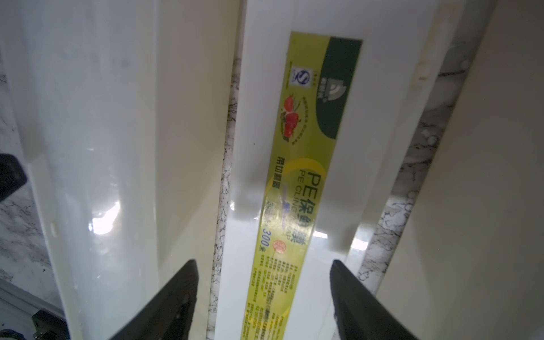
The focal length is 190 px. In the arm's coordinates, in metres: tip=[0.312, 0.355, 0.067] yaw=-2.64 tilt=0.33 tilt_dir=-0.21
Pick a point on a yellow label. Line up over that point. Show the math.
Yellow label: at (322, 57)
Spot straight below the gripper: (275, 248)
Gap right in the image ≈ 0.019 m
Gap up in the image ≈ 0.095 m
Image right, in the arm's axes = (cos(yaw), sin(yaw)) = (cos(-2.64), sin(-2.64)) = (-0.877, -0.481)
Image up, in the arm's axes = (-sin(yaw), cos(yaw)) = (0.481, -0.877)
Move = gap right × image right + gap up × image up = 0.019 × (-0.877, -0.481) + 0.095 × (0.481, -0.877) = (0.029, -0.092) m
Target = tip + move = (0.312, 0.355) + (0.029, -0.092) = (0.341, 0.263) m
Distance to move = √(0.029² + (-0.092)²) = 0.096 m
Lined up before the move (within 0.02 m)? 0.096 ≥ 0.02, so no
